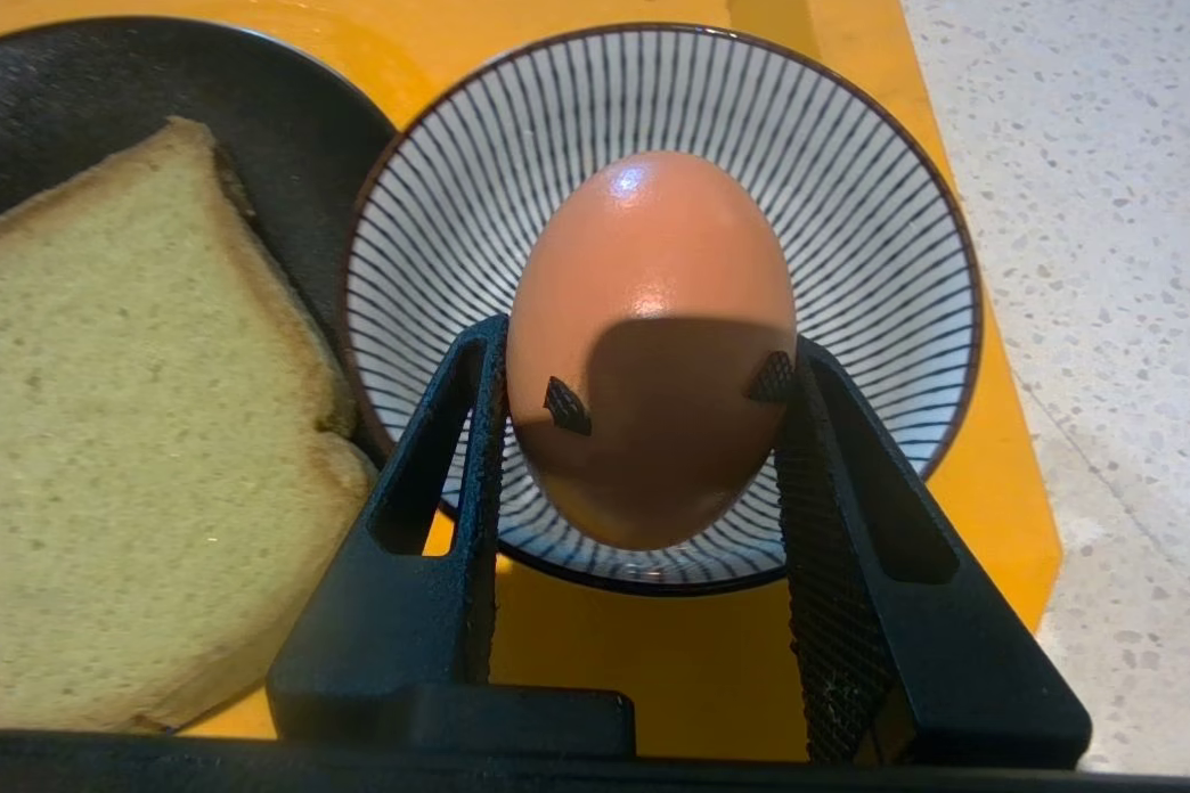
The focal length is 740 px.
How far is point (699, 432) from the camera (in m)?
0.105
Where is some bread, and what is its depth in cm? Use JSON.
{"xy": [104, 475], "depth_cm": 16.1}
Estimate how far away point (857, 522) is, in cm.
8.6
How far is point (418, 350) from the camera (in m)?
0.148
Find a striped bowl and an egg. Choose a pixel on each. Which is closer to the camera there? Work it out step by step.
Striped bowl: at (605, 93), depth ≈ 16.1 cm
Egg: at (651, 329), depth ≈ 9.5 cm
Comparison: 9.5 < 16.1
Closer: egg
